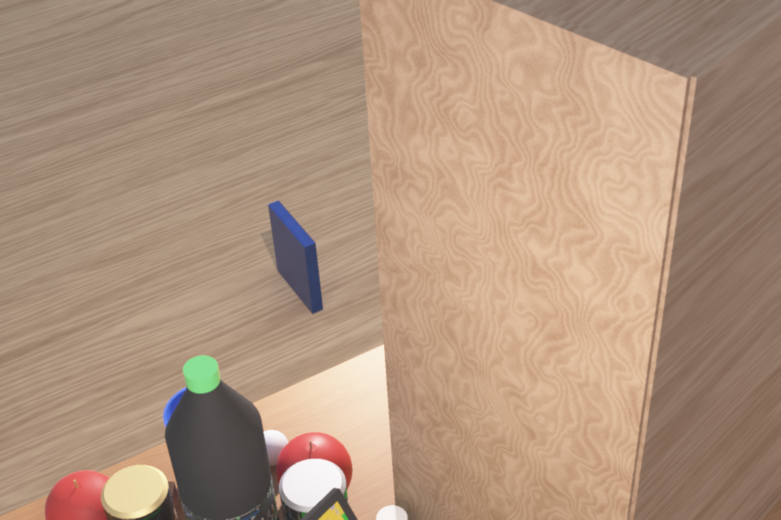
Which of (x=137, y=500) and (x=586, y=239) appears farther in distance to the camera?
(x=137, y=500)

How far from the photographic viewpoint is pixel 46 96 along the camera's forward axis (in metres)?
3.72

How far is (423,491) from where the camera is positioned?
3.754 feet

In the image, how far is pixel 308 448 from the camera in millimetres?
1251

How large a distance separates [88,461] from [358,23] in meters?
1.94

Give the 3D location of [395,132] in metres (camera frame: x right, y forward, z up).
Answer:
(0.004, 0.879, 0.095)

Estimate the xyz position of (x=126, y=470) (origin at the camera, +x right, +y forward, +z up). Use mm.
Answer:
(-264, 1180, -211)

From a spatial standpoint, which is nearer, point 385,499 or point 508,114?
point 508,114

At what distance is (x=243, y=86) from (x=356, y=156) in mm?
539

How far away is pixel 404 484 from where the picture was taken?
1165 millimetres

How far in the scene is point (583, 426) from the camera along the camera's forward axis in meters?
0.90

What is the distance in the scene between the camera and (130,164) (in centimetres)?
341.7

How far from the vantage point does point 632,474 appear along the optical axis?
2.911 feet

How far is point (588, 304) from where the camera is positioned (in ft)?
2.70

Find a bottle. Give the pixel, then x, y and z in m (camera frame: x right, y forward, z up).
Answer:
[219,450], at (-0.150, 1.036, -0.167)

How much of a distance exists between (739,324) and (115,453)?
6.349 feet

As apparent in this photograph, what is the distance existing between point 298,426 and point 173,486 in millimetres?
164
